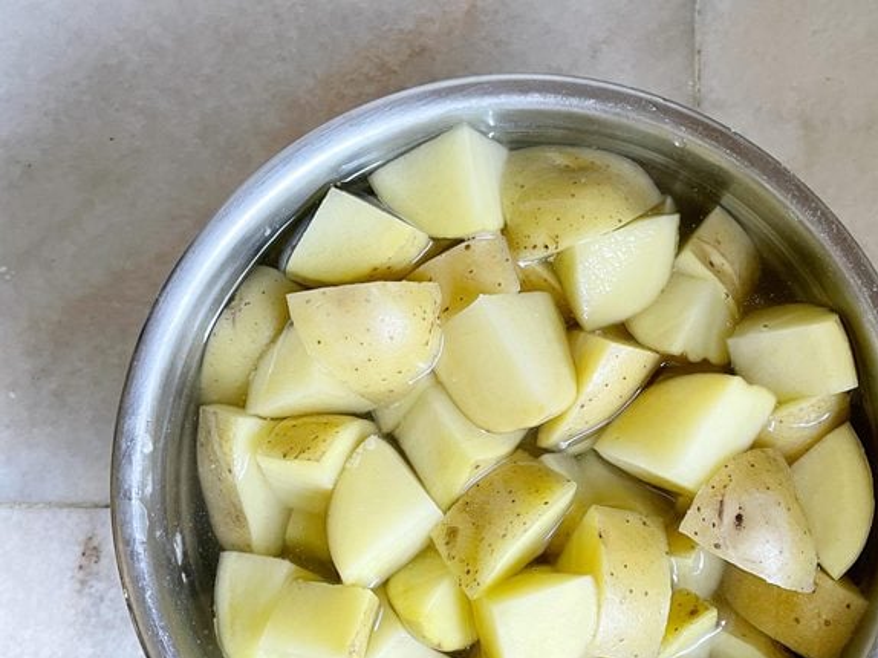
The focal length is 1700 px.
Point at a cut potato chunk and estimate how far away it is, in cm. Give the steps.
Location: (686, 429)
Edges: (606, 458), (771, 397)
Size in the image = sqrt((771 - 606)^2 + (458 - 397)^2) = 176 px
Actual size: about 4.4 cm
Depth = focal length * actual size / size in the image = 1700 * 4.4 / 176 = 42.5 cm
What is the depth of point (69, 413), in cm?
49.6
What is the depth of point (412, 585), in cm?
42.5
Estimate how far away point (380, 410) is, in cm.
44.0
